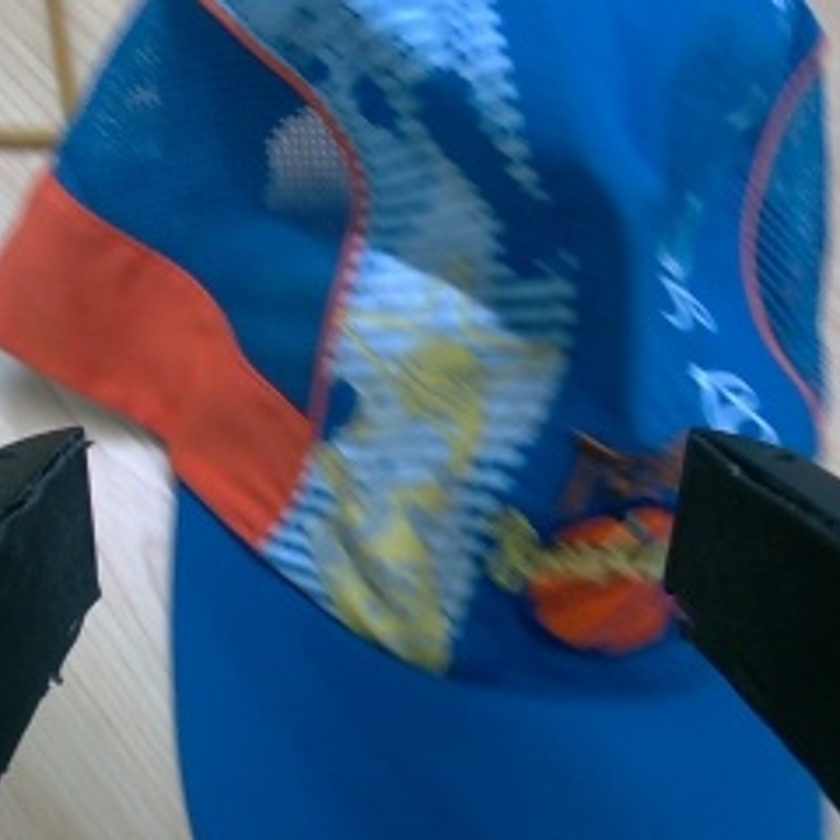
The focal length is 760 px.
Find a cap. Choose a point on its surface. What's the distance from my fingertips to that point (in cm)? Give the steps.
Where the fingertips would meet: at (377, 463), depth ≈ 11.2 cm
Cap: at (414, 253), depth ≈ 13.2 cm
Ahead = object depth - fingertip depth = 13.2 - 11.2 = 2.0 cm
Right of the fingertips ≈ 0.8 cm
Down from the fingertips ≈ -3.5 cm
Straight-line distance = sqrt(ahead^2 + right^2 + down^2) = sqrt(2.0^2 + 0.8^2 + (-3.5)^2) = 4.1 cm
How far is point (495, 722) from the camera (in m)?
0.15
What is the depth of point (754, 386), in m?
0.15
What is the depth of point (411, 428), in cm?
13.7
